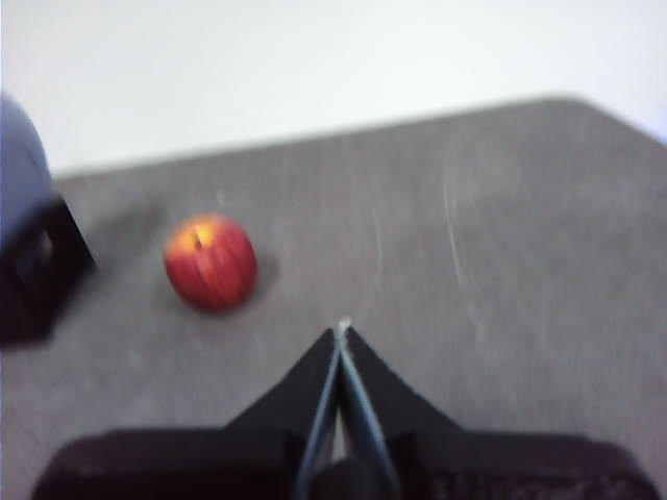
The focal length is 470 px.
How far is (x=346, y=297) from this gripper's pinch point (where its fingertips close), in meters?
0.268

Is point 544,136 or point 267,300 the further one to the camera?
point 544,136

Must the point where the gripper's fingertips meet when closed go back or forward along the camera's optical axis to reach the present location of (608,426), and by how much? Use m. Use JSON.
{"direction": "forward", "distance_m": 0.134}

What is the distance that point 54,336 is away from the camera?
0.409 meters

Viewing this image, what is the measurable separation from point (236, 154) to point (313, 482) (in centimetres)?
70.8

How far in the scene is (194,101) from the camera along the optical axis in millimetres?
722

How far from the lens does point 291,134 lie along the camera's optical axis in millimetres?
763

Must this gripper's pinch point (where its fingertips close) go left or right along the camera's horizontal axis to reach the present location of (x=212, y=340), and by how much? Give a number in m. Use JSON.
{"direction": "left", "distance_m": 0.104}

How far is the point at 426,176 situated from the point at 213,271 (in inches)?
12.35

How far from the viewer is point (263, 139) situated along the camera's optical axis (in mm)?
763

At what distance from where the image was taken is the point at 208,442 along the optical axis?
0.182 feet

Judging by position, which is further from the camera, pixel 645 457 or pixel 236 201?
pixel 236 201

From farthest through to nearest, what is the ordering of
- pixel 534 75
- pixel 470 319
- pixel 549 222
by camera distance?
pixel 534 75 > pixel 549 222 > pixel 470 319

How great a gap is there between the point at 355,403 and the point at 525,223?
407mm

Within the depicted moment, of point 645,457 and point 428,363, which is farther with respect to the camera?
point 428,363

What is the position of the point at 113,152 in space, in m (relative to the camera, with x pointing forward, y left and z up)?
(0.755, 0.366, 0.154)

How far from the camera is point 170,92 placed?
2.332 ft

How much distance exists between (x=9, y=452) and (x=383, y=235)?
0.344m

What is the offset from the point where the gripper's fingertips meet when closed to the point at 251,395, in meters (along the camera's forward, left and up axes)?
(0.191, 0.062, -0.075)

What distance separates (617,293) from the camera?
0.359 metres

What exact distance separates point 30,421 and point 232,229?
0.653ft

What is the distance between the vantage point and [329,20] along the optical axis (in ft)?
2.207

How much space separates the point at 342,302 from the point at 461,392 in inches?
5.11

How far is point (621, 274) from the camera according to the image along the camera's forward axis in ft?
1.232

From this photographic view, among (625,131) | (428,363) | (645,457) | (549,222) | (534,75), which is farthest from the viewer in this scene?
(534,75)

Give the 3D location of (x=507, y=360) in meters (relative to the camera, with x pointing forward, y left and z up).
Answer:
(0.318, -0.111, -0.076)

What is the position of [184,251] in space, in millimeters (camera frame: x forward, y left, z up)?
(375, 125, -2)
